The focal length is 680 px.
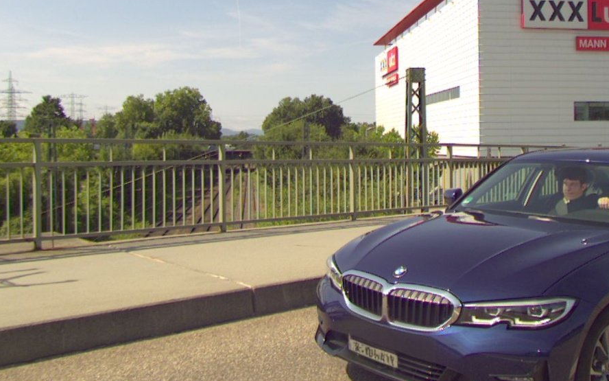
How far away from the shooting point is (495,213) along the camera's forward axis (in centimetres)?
464

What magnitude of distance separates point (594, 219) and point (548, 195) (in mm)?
1623

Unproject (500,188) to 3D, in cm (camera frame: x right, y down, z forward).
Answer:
(155, -2, 538)

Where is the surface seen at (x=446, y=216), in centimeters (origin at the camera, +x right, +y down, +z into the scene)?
(95, 16, 460)

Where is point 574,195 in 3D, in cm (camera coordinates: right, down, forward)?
(203, 3, 515)

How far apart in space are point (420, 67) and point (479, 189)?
32.3 feet

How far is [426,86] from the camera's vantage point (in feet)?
49.2

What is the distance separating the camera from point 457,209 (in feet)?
16.3

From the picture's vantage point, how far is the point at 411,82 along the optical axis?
49.2 feet

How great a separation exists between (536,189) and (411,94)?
30.3 feet

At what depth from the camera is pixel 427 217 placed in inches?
192

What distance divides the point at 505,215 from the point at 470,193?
78cm

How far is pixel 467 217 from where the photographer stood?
461 centimetres

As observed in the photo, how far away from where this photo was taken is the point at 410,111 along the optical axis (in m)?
15.0

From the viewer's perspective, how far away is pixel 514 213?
4766 millimetres

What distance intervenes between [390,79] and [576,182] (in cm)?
1029

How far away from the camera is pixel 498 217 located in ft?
14.5
